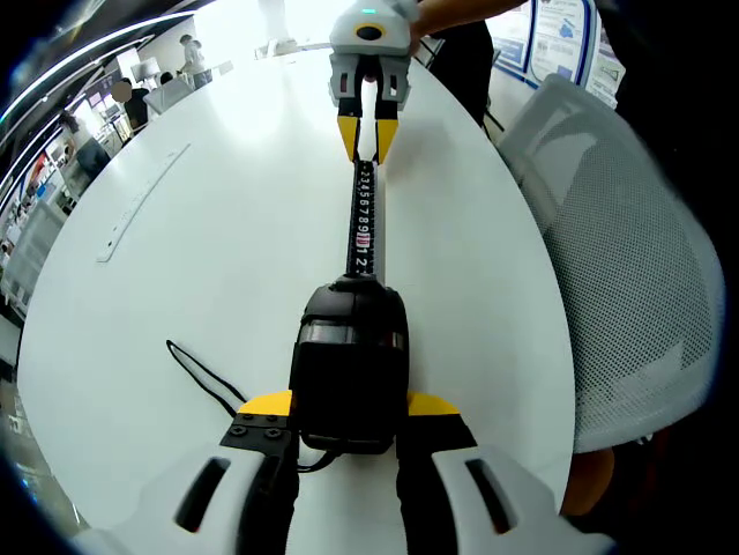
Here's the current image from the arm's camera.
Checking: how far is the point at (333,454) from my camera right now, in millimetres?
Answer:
121 millimetres.
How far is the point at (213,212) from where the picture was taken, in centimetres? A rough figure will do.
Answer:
24 centimetres.
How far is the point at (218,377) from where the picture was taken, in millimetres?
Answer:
154 millimetres.
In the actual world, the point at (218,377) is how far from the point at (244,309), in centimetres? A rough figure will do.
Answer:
6 centimetres.
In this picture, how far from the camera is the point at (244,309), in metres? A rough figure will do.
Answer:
0.18 metres.
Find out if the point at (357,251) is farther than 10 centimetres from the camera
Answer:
Yep.
